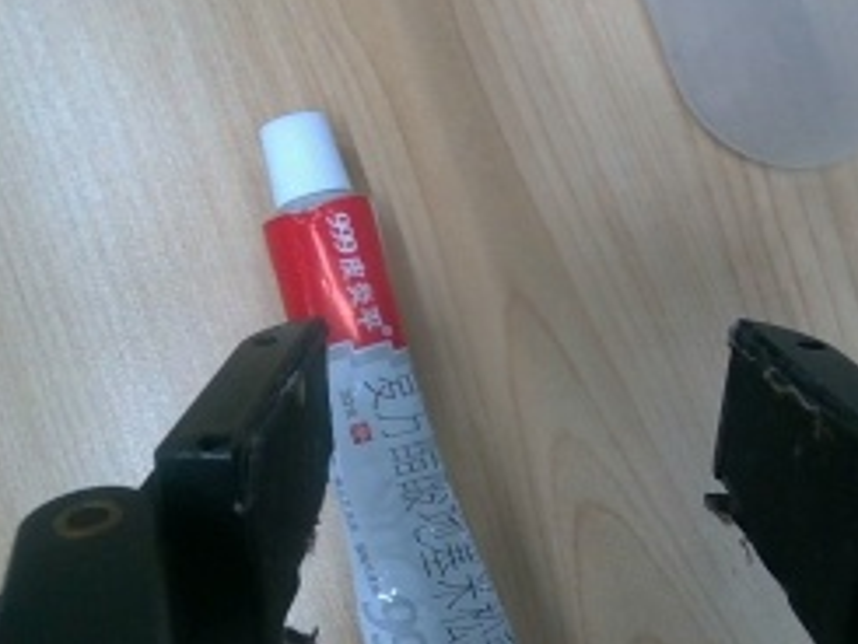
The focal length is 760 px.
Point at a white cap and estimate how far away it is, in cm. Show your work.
Position in the image: (306, 162)
Endpoints: (293, 113), (312, 195)
Apparent size = sqrt((312 - 293)**2 + (195 - 113)**2) = 84 px
True size ~ 1.6 cm
Depth = focal length * true size / apparent size = 760 * 1.6 / 84 = 14.5 cm
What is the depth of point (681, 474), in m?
0.160
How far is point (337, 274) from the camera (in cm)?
13.7
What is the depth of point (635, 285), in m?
0.162
